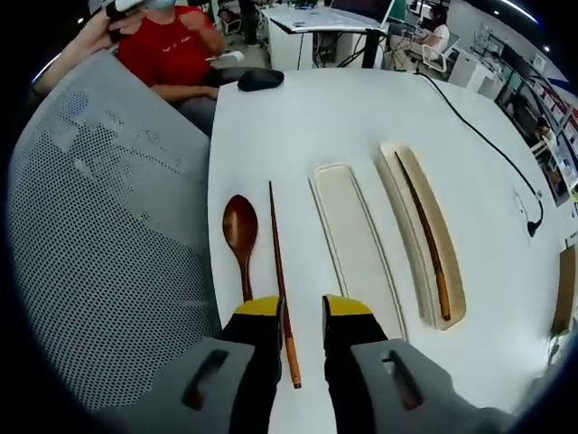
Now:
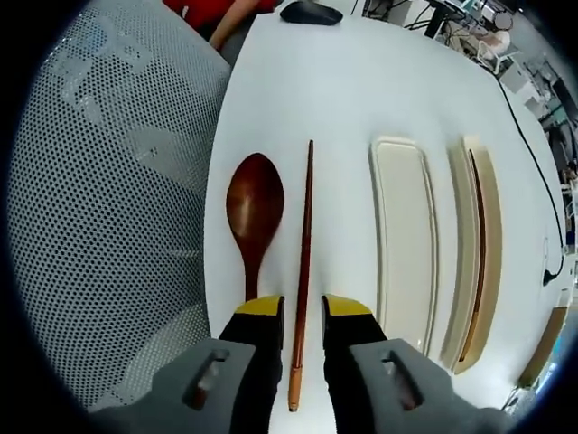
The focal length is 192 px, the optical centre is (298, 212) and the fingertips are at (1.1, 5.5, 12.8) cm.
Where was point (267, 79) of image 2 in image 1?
[236, 143]
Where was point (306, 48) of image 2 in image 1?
[259, 110]
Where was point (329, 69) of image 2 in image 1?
[276, 125]
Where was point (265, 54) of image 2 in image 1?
[232, 123]
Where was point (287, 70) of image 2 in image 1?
[248, 133]
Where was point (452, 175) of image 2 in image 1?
[380, 178]
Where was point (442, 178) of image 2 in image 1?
[371, 182]
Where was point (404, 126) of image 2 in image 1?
[336, 151]
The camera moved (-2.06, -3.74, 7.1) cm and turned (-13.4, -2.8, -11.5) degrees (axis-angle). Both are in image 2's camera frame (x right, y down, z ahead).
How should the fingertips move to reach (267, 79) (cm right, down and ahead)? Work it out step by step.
In image 1: (236, 143)
Lens distortion: too large to triangulate
Depth by eye ≈ 16.2 cm
Right of the camera ≈ -3.2 cm
Down from the camera ≈ -13.8 cm
From the fingertips = (right, down, depth) - fingertips = (-3.2, -13.8, 16.2) - (1.1, 5.5, 12.8) = (-4.3, -19.3, 3.4) cm
Would closing now pinch that exact spot? no
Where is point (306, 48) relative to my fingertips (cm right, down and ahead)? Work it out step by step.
In image 1: (259, 110)
Lens distortion: too large to triangulate
Depth by eye ≈ 17.4 cm
Right of the camera ≈ 1.0 cm
Down from the camera ≈ -20.5 cm
From the fingertips = (right, down, depth) - fingertips = (1.0, -20.5, 17.4) - (1.1, 5.5, 12.8) = (-0.1, -26.0, 4.6) cm
Would closing now pinch that exact spot? no
